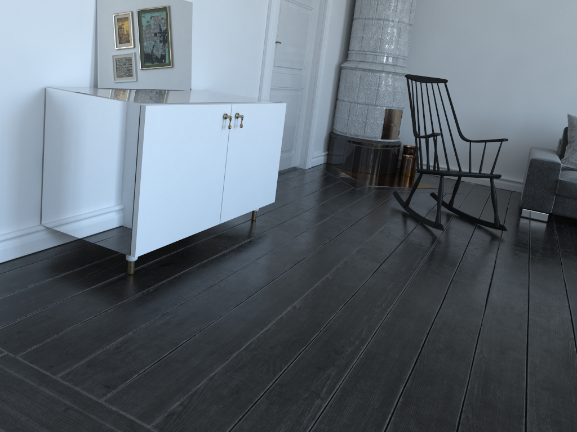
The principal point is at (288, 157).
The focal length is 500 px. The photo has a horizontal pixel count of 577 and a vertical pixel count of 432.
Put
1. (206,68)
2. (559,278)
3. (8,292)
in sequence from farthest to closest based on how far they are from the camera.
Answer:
(206,68) > (559,278) > (8,292)

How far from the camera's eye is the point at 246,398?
1.41m

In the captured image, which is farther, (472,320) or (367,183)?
(367,183)

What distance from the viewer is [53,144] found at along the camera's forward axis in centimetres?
212

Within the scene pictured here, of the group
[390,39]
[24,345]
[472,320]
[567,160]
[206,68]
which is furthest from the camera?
[390,39]

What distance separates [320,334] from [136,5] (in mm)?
1781

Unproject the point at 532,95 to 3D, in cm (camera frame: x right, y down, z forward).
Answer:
(238, -60, 484)

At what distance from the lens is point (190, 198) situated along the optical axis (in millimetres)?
2244

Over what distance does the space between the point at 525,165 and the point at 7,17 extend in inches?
182

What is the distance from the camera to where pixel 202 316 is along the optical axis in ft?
6.01

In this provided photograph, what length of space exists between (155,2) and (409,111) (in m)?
3.45

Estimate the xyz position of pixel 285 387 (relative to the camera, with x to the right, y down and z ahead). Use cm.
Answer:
(-1, 69, 148)

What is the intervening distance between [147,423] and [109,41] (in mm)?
1692

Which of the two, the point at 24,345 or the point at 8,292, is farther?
the point at 8,292

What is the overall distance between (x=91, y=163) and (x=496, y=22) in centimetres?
428

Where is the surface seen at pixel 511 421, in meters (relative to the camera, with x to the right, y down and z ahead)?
(0.65, 0.78, 1.45)

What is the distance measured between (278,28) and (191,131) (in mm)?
2059

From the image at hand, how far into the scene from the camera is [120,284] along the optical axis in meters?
2.00

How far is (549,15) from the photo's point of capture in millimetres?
4707

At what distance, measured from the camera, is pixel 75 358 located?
1498mm

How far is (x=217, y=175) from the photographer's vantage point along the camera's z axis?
2.41 metres

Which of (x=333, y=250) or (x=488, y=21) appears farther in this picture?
(x=488, y=21)

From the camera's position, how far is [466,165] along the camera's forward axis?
518 cm
